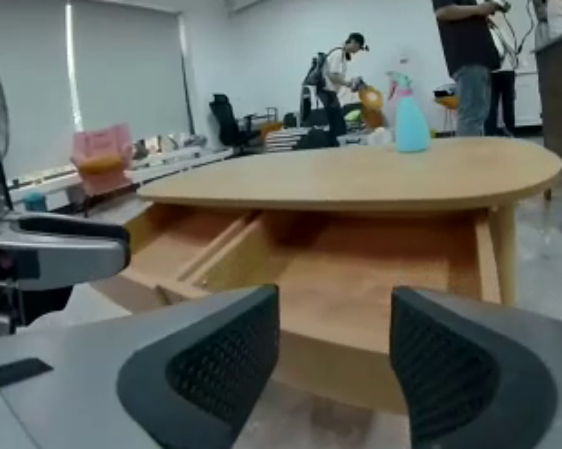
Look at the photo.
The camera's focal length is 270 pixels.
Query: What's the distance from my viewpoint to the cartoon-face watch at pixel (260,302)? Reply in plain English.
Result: I can't see the cartoon-face watch here.
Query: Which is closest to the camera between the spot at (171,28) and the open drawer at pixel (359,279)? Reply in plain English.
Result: From the camera's viewpoint, the closer of the spot at (171,28) and the open drawer at pixel (359,279) is the open drawer at pixel (359,279).
